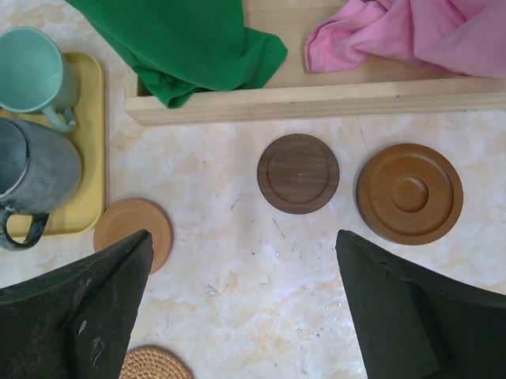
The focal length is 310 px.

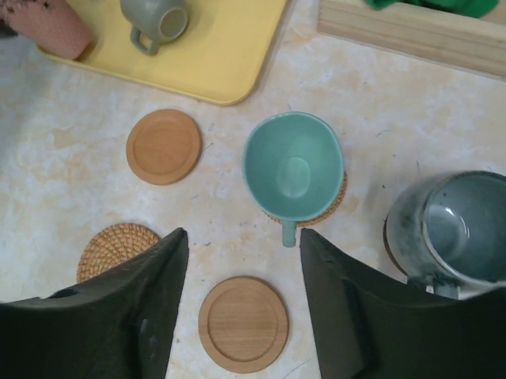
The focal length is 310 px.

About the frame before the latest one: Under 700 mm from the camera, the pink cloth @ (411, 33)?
Yep
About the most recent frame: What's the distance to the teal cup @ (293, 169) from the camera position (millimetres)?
318 mm
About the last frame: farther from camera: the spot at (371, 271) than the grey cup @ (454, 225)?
Nope
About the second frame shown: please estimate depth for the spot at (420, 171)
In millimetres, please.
312 mm
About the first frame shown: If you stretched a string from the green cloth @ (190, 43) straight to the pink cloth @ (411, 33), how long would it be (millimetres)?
231 mm
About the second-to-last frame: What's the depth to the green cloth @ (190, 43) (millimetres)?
251 mm
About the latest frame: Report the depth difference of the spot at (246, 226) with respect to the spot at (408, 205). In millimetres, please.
88 mm
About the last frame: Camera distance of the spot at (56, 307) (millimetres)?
56 mm
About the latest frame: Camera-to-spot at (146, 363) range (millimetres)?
87 mm
